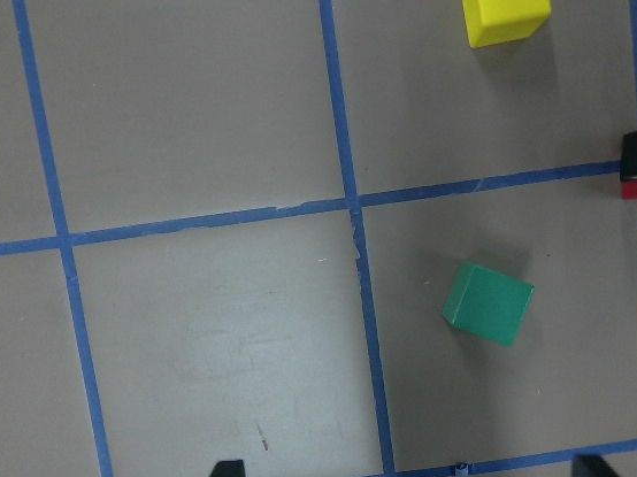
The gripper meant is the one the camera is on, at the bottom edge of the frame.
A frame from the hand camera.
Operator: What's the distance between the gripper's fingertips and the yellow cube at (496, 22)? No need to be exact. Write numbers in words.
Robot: Thirty-three centimetres
